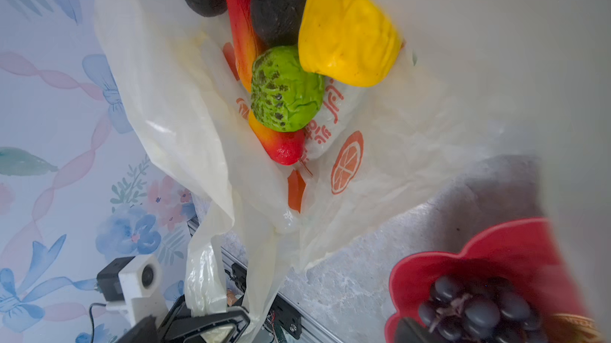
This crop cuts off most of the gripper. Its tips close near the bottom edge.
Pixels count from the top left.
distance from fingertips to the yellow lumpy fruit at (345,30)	17 cm.
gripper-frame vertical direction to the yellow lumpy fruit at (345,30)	Up.
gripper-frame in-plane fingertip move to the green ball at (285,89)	Right: 1 cm and up: 6 cm.
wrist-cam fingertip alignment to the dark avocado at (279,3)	Right: 0 cm and up: 12 cm.
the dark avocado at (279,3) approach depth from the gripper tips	17 cm.
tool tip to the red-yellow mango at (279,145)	20 cm.
